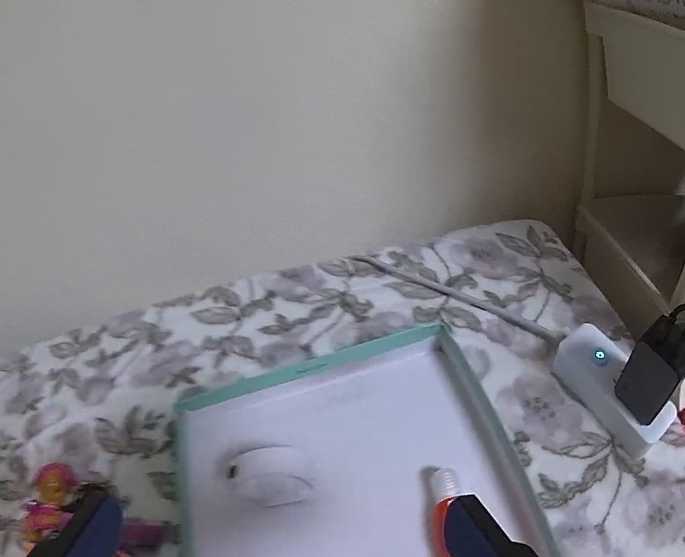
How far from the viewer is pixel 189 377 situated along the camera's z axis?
379 mm

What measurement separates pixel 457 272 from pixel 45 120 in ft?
1.511

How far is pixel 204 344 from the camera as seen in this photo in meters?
0.411

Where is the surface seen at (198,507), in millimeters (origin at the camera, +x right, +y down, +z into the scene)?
(-106, 169, 272)

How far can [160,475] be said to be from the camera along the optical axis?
301 mm

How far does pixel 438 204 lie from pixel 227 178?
23.8cm

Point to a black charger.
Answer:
[655, 377]

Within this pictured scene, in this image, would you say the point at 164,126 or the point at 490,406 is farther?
the point at 164,126

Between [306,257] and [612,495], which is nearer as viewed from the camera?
[612,495]

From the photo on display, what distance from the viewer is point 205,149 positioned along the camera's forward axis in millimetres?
409

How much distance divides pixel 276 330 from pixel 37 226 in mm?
312

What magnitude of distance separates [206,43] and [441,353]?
0.358 m

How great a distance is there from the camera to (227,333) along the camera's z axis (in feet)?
1.368

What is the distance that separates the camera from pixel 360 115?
1.384 feet

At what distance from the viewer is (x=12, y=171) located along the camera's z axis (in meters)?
0.363

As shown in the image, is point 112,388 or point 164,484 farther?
point 112,388

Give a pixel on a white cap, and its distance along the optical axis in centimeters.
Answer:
(443,483), 25.3 centimeters

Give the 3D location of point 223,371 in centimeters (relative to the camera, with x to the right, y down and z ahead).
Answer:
(-11.0, 8.5, 37.8)

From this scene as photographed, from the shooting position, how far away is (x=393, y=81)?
0.406m
